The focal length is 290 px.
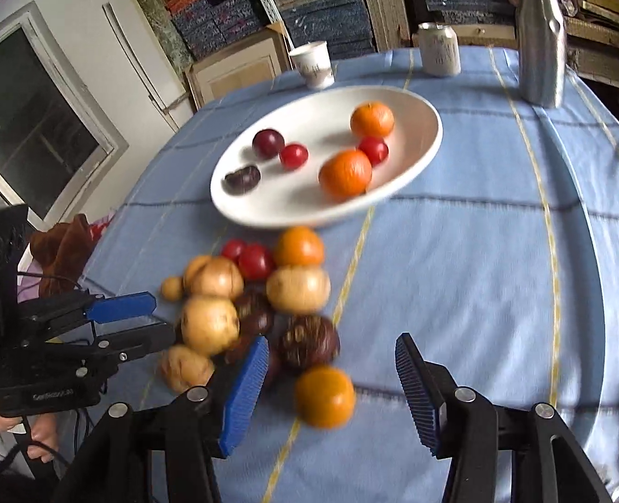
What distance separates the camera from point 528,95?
259 mm

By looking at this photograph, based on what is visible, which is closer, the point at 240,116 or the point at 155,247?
the point at 155,247

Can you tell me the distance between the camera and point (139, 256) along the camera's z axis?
35.8 centimetres

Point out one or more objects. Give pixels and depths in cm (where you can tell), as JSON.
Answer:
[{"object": "blue tablecloth", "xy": [493, 276], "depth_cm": 16.9}, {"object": "tall metal bottle", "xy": [542, 40]}, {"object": "white plate", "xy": [419, 156]}, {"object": "loose orange", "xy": [324, 396], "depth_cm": 13.8}]

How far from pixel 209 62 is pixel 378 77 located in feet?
4.124

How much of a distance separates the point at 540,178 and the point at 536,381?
0.186 m

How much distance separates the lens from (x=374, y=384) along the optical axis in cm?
16.1

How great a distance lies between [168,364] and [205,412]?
13.3 centimetres

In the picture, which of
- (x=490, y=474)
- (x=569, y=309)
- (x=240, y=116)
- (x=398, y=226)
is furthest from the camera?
(x=240, y=116)

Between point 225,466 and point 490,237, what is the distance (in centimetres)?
26.3

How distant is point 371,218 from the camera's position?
0.239 meters

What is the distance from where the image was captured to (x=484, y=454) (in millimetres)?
45

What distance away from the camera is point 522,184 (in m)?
0.200

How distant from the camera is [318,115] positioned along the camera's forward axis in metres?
0.361

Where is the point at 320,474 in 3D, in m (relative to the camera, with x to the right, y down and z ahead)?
(0.004, 0.136, 0.136)

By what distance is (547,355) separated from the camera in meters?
0.122

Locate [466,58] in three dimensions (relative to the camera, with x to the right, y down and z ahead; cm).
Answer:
(27.7, -36.6, 37.8)
